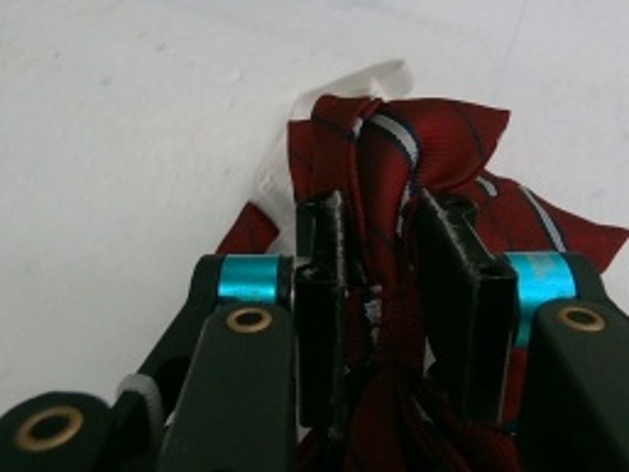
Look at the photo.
If I'm looking through this camera, how far away is the red cloth at 395,152? In centimeters, please.
Answer:
The red cloth at 395,152 sits about 12.6 cm away.
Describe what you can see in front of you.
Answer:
A bunched piece of dark red fabric with grey and navy stripes, which looks like a necktie, is between the two black jaws of my gripper. Something pale and translucent sticks out behind it. The surface around it is plain and whitish.
What's the straight distance from the spot at pixel 576,319 over to the red cloth at 395,152? In centimeters, please.
Answer:
About 6.7 cm.
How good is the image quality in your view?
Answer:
The picture is a bit soft and grainy, with muted lighting and dark areas around the jaws.
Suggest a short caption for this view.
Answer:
Gripper around bunched striped red fabric
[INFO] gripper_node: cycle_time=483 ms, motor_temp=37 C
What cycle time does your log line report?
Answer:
483 ms
